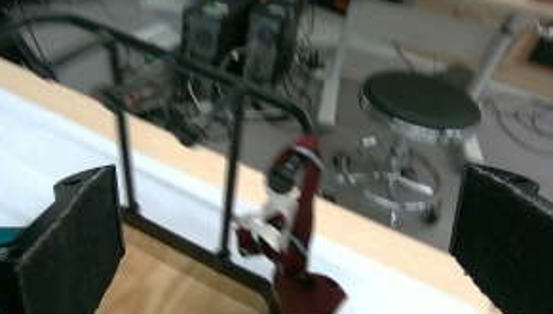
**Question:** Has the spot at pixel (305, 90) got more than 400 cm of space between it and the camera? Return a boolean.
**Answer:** False

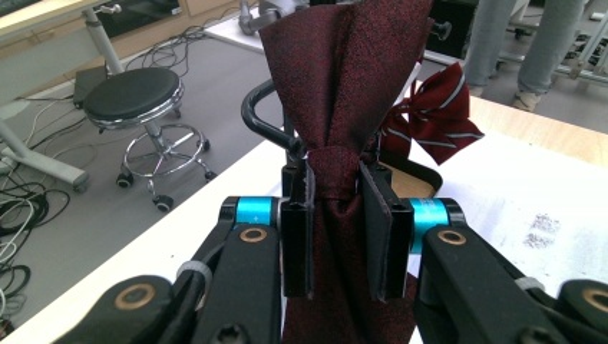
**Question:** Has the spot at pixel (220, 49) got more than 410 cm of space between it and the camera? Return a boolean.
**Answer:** False

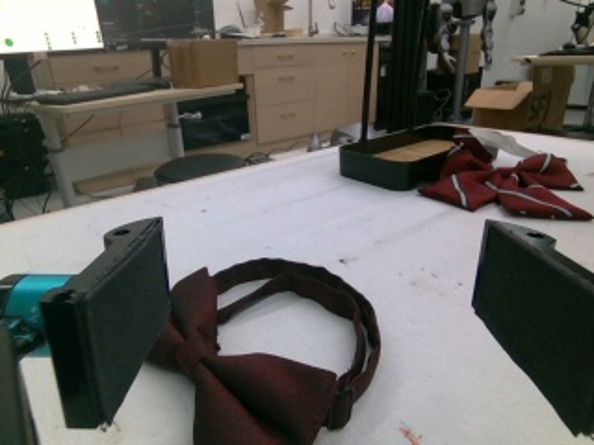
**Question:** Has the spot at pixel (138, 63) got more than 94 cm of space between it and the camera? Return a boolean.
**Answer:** True

